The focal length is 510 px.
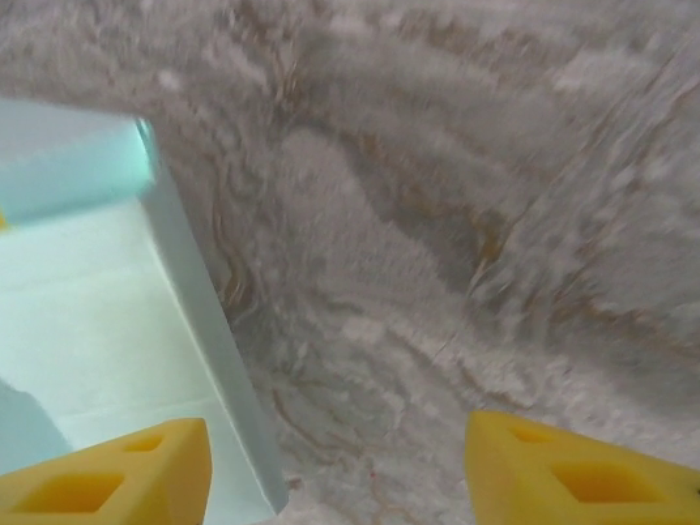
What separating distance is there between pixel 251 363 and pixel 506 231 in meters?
0.17

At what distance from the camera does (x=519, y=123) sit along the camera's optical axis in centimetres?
30.5

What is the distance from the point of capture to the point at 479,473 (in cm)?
8.8

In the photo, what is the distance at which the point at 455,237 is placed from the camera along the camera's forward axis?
292mm

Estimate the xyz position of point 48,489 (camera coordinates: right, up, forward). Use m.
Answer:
(-0.041, -0.031, 0.069)

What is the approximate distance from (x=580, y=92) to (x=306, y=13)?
0.705 ft

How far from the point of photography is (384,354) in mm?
281

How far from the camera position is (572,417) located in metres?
0.24

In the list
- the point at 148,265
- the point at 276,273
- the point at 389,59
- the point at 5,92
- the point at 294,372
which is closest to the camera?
the point at 148,265

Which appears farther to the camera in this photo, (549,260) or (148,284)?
(549,260)

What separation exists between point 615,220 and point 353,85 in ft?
0.62

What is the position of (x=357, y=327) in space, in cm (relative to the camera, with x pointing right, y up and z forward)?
(0.4, -3.6, 29.1)

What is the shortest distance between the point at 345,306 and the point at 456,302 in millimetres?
63

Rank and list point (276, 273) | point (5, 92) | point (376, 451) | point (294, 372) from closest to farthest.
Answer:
point (376, 451) < point (294, 372) < point (276, 273) < point (5, 92)

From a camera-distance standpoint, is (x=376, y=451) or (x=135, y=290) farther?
(x=376, y=451)

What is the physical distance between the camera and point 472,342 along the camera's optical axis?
0.884 ft

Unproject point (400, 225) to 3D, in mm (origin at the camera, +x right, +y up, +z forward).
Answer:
(30, 22, 304)

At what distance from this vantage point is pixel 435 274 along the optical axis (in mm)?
288

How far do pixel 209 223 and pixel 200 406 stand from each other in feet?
0.80

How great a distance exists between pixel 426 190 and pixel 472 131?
47mm

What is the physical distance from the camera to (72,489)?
2.83 inches

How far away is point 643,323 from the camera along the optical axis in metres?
0.25

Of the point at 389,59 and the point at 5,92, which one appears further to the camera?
the point at 5,92
